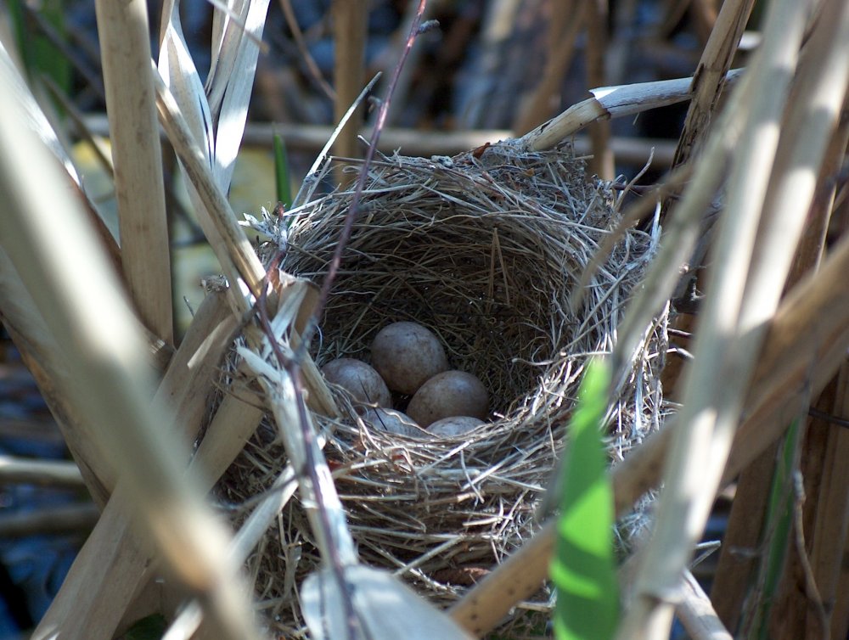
the green leaf at [282, 171] observed depth (centimeters): 41.6
depth to the broken reed stem at [610, 109] (centimeters): 36.5
extra camera distance the spot at pixel [192, 395] compared to the spot at pixel [3, 213] (centimeters): 11.5
range the green leaf at [282, 171] to the broken reed stem at [610, 109] (centimeters): 10.5
the spot at pixel [208, 333] distance from viewpoint (centimeters): 32.1
real distance the spot at pixel [192, 395] to the spot at pixel [3, 213] (centimeters): 12.0
distance the spot at pixel [261, 473] to the spot at pixel [208, 333] (centimeters): 3.7
